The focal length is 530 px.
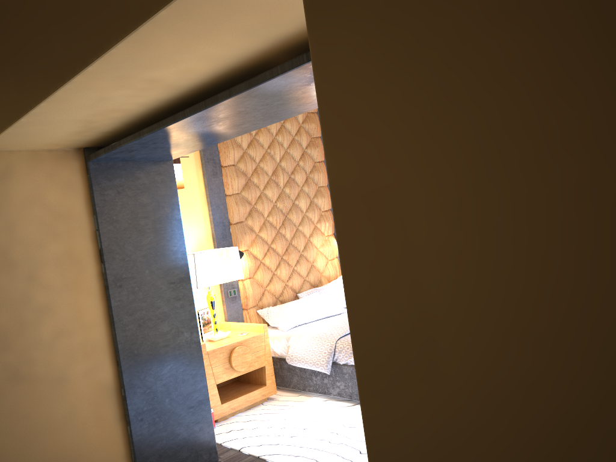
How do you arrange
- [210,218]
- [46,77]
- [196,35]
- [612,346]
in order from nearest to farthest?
1. [612,346]
2. [196,35]
3. [46,77]
4. [210,218]

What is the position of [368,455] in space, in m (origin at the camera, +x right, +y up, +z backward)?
(0.13, -0.45, -1.13)

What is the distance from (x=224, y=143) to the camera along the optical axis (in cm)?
537

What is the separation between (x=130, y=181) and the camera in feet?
11.2

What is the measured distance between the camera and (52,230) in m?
3.10

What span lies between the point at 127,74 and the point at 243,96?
0.45 meters

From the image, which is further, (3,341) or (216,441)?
(216,441)

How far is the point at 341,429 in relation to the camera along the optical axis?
3.94 m

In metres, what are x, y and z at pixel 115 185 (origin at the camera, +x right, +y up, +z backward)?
(-1.20, 0.36, -3.34)

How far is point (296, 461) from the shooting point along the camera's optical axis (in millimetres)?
3509

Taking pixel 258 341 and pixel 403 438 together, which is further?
pixel 258 341

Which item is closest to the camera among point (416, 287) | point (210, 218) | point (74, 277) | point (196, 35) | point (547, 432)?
point (547, 432)

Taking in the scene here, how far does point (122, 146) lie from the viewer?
290 cm

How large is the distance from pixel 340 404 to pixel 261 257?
6.00 feet

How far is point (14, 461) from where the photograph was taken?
2879mm

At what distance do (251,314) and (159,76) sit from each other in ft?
12.1

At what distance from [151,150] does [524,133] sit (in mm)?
2683

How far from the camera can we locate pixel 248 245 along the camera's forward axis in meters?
5.51

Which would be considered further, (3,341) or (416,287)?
(3,341)

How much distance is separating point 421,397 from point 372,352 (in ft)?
0.44

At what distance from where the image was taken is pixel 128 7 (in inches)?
62.8

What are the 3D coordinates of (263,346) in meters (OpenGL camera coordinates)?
(-0.40, -0.93, -4.77)

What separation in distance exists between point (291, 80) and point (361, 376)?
132cm
